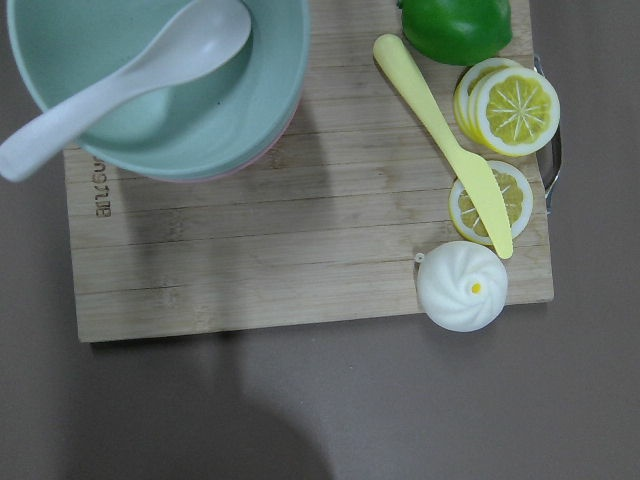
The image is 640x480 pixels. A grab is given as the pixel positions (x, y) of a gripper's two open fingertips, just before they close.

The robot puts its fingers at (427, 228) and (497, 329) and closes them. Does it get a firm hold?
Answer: Yes

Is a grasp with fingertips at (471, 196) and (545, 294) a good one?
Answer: No

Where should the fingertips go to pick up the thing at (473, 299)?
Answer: [[440, 341], [473, 227]]

